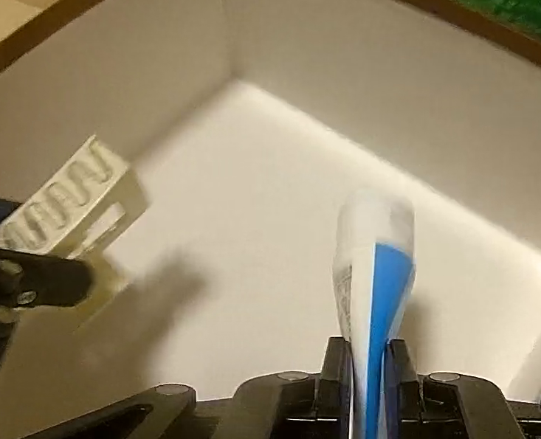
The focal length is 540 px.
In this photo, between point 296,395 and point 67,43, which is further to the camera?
point 67,43

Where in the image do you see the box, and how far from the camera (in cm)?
[443, 20], 20.6 cm

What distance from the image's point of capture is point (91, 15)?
24.3cm

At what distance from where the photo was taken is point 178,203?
304mm

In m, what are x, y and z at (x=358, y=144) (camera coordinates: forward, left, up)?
(0.308, -0.049, 0.043)

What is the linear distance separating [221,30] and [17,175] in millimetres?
145

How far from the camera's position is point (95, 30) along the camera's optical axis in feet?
0.819

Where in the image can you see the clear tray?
[67, 208]

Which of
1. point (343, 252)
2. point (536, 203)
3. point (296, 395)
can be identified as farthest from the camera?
point (536, 203)

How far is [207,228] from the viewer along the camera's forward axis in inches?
11.48

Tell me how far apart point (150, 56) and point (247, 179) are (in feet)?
0.287

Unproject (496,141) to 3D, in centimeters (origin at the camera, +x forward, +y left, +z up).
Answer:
(23.0, -10.0, 3.5)

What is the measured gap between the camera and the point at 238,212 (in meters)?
0.296

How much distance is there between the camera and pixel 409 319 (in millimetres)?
250

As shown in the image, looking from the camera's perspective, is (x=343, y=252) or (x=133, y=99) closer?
(x=343, y=252)

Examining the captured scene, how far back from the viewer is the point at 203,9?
0.296 meters

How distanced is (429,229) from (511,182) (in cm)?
5.2

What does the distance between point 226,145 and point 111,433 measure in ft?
0.835

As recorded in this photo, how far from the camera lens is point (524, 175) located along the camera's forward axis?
23.1cm
